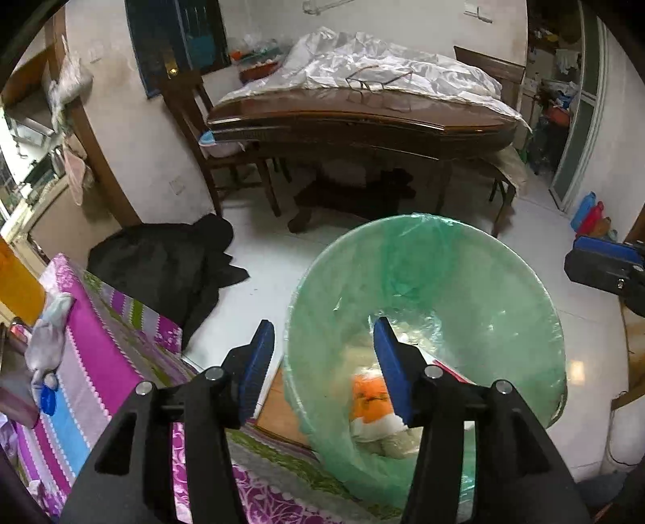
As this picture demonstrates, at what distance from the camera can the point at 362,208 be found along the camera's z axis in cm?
108.9

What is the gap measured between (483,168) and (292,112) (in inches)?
37.17

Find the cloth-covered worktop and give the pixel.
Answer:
[93,363]

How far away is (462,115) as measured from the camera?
0.426 metres

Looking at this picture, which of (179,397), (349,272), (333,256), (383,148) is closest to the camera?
(179,397)

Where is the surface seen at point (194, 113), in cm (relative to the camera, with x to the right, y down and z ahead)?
(-75.8, -89.3, 108.4)

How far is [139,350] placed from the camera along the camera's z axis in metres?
0.252

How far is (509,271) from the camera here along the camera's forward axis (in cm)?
20.6

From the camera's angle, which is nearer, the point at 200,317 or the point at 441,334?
the point at 441,334

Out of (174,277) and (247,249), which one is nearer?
(174,277)

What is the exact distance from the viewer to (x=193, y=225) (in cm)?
136.5

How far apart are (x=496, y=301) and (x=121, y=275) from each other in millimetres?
1356

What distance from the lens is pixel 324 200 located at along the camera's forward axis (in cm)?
115.9

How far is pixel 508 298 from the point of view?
0.705 feet

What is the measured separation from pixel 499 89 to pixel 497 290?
1052 millimetres

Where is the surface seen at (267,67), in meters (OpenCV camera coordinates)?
(-0.378, -1.317, 1.208)

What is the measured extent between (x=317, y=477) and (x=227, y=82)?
1.976 metres

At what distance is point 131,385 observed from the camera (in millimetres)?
151
